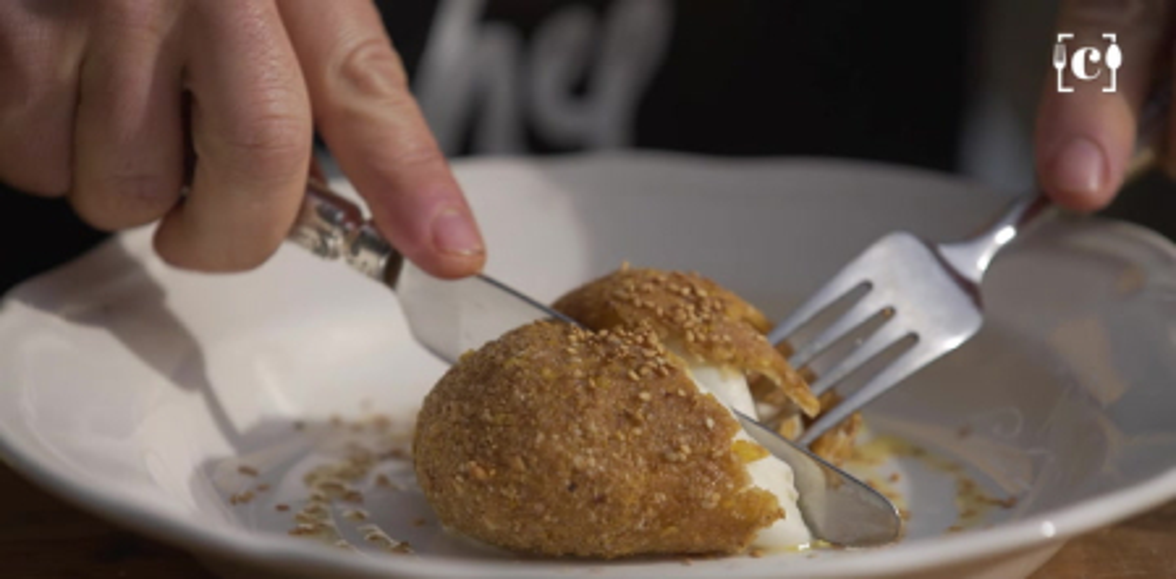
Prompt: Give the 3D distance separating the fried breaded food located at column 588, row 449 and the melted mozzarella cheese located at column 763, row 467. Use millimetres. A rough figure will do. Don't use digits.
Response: Thirty-nine millimetres.

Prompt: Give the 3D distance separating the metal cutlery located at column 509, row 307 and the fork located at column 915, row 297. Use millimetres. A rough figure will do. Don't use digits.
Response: Ninety-eight millimetres.

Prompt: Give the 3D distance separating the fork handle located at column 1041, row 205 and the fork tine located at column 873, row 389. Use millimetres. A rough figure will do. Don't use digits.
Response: Eighty-four millimetres.

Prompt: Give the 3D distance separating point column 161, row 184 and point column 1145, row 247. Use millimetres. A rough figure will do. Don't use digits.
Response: Two hundred thirty-seven millimetres.

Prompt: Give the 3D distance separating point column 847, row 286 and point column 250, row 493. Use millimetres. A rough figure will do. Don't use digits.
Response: One hundred forty-seven millimetres.

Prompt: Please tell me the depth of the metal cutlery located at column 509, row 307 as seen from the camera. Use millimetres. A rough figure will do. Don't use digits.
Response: Four hundred twenty-nine millimetres.

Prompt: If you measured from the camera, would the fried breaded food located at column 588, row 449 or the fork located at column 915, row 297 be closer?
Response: The fried breaded food.

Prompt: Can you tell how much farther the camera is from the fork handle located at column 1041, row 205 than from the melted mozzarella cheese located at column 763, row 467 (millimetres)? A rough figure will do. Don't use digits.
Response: Eighty-nine millimetres.

